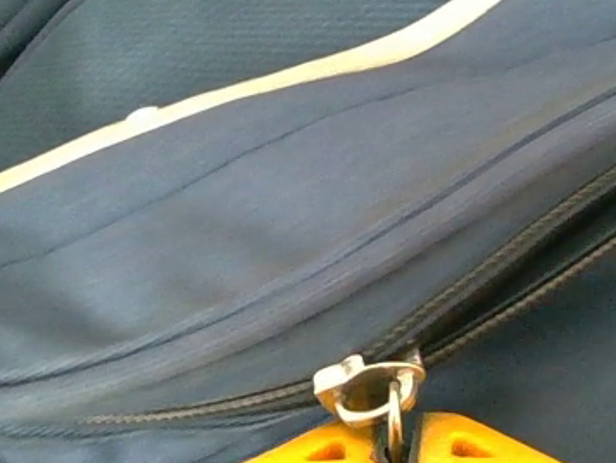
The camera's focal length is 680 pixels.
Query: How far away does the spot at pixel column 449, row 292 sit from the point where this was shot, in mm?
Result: Roughly 85 mm.
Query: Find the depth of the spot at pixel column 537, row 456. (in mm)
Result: Maybe 76 mm.
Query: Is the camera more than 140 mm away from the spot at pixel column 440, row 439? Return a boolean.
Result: false
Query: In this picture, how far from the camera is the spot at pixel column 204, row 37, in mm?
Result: Close to 177 mm.
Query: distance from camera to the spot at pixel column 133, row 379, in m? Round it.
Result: 0.10 m from the camera.
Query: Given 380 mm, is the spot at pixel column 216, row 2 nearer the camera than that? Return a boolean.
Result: true
